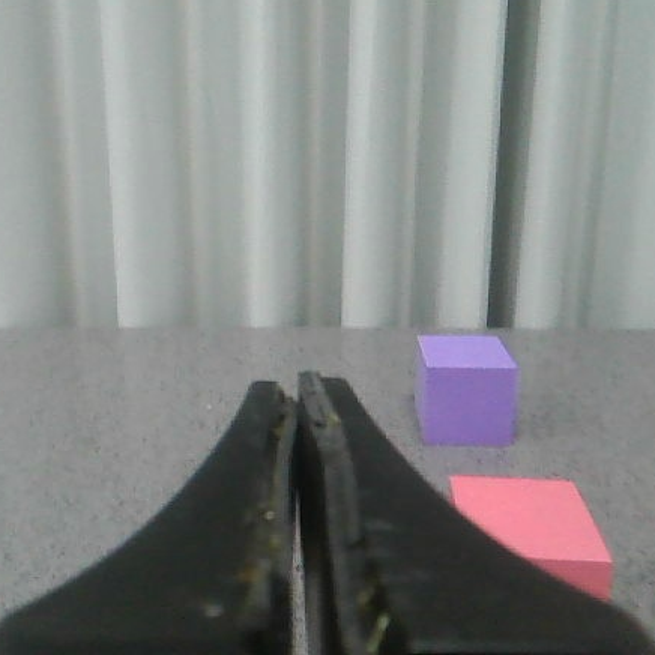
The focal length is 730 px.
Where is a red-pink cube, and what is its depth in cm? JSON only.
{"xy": [538, 519], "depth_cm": 33.3}
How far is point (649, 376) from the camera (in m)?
0.623
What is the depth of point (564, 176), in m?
0.708
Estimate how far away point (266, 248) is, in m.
0.729
